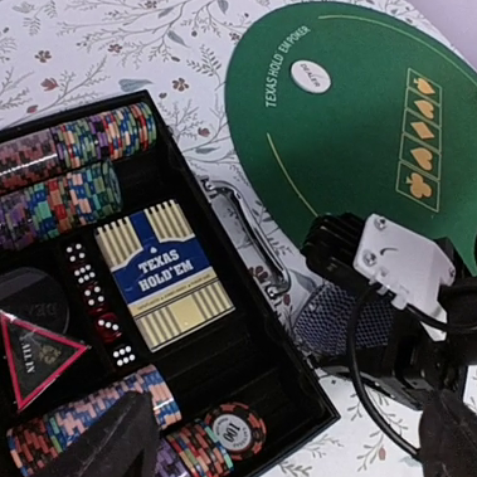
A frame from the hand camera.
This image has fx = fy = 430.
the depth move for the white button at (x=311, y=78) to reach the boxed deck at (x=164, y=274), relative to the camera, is closer
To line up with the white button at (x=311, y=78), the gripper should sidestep right.
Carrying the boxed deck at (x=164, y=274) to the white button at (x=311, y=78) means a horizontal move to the right in the frame.
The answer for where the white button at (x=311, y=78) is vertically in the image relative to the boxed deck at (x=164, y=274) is up.
